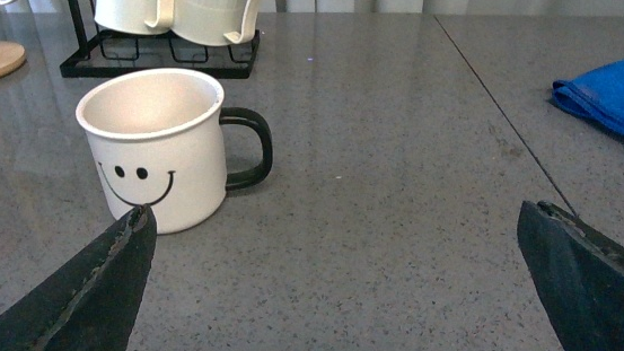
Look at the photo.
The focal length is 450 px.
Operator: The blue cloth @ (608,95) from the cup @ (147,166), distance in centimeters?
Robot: 42.3 cm
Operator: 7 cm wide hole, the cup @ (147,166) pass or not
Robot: Nope
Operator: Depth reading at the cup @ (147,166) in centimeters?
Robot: 27.5 cm
